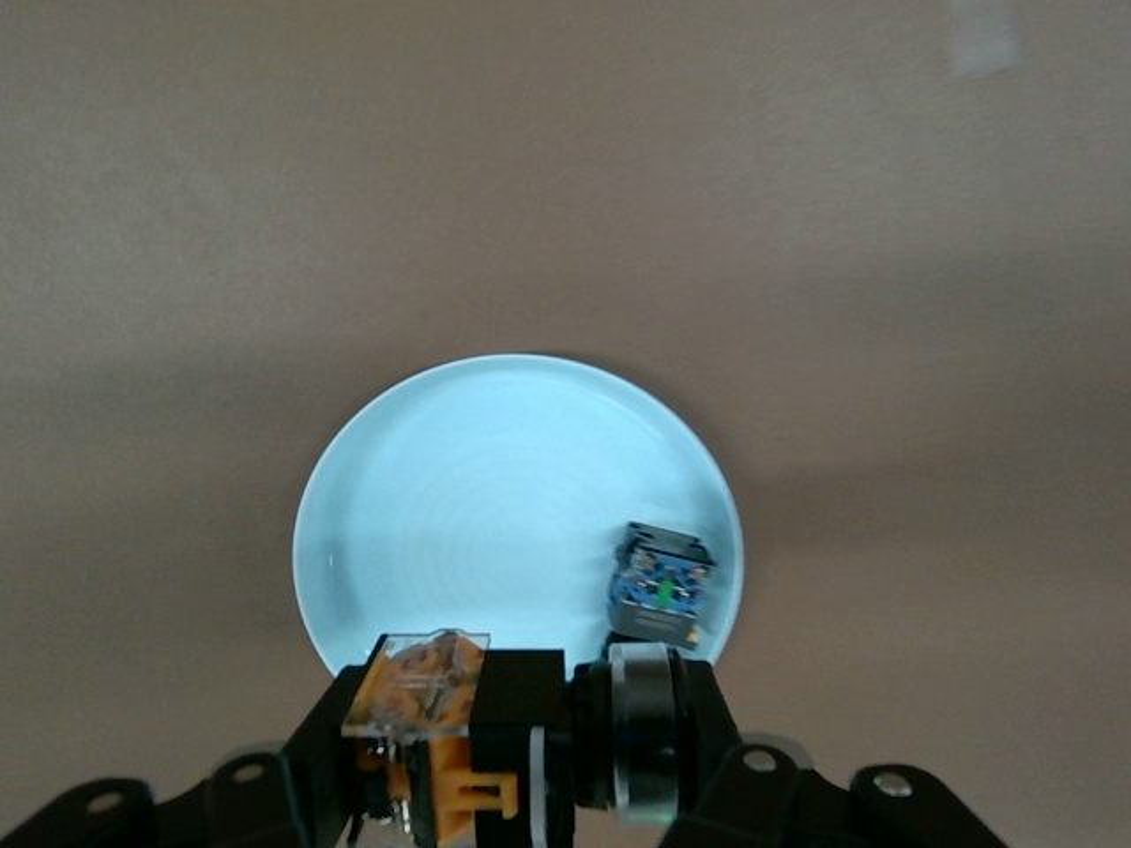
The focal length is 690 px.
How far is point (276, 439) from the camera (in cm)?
28.4
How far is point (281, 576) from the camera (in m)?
0.30
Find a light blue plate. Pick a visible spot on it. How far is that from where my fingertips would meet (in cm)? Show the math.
Where the fingertips would meet: pixel (528, 690), depth ≈ 16.4 cm
Light blue plate: pixel (469, 504), depth ≈ 29.0 cm
Forward = object depth − fingertip depth = 29.0 − 16.4 = 12.6 cm
Right of the fingertips ≈ -3.3 cm
Down from the fingertips ≈ -3.2 cm
Straight-line distance = √(forward² + right² + down²) = √(12.6² + (-3.3)² + (-3.2)²) = 13.4 cm
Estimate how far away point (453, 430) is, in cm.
28.2
